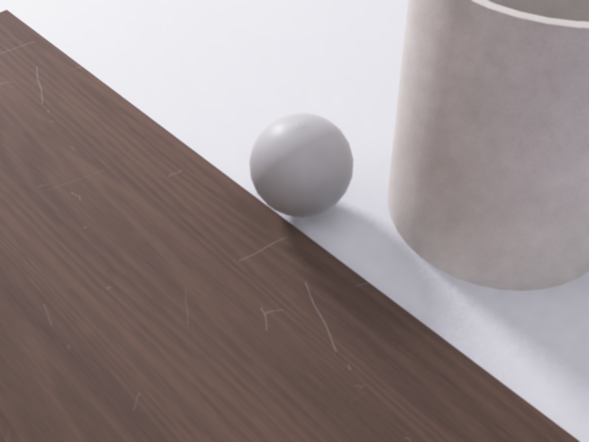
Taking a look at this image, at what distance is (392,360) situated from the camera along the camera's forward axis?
0.242m

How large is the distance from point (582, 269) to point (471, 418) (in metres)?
0.075

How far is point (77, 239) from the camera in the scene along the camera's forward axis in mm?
282

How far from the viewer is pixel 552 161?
0.718ft

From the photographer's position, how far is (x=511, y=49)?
0.197 metres

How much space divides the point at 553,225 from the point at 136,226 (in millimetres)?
154

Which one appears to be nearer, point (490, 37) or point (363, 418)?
point (490, 37)

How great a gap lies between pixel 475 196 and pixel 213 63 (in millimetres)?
176

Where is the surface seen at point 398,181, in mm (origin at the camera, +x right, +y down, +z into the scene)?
(39, -15, 271)

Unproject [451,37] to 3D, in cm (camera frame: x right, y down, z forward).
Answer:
(4.5, -5.2, 20.9)

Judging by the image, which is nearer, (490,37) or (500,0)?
(490,37)

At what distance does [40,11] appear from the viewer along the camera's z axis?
0.401 m

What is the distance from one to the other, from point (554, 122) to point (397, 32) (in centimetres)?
18.7

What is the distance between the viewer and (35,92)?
0.347 m

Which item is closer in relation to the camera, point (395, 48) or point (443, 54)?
point (443, 54)

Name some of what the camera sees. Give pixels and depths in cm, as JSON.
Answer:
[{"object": "ball", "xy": [301, 164], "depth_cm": 26.0}]

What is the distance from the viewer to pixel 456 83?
216mm

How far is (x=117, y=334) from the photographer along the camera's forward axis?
25.1 cm
